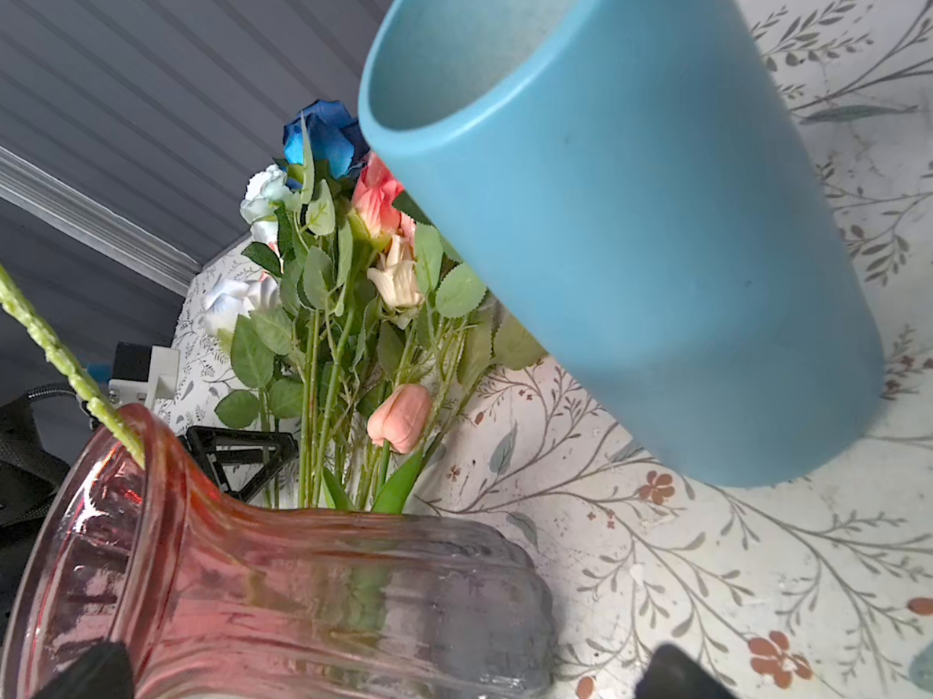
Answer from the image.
<question>If the robot grabbed the blue cylinder vase when it meant to grab the dark blue rose at (x=337, y=140), did it err to the left or right?</question>
<answer>Right.</answer>
<question>Of the blue cylinder vase and the dark blue rose at (x=337, y=140), how many sit further right in the photo than the dark blue rose at (x=337, y=140): one or none?</question>
<answer>One.</answer>
